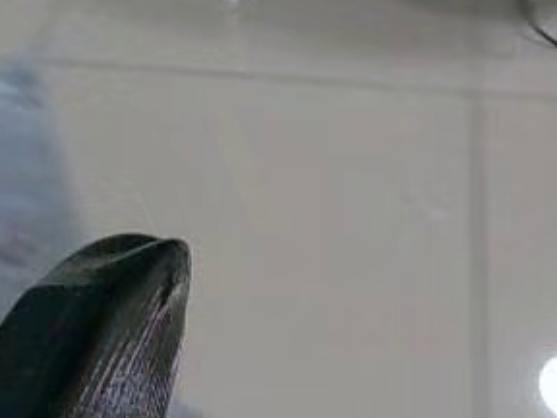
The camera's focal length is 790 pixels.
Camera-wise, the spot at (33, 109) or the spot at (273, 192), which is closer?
spot at (33, 109)

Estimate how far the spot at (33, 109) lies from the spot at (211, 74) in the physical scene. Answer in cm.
48.9

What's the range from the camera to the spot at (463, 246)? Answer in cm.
77.9

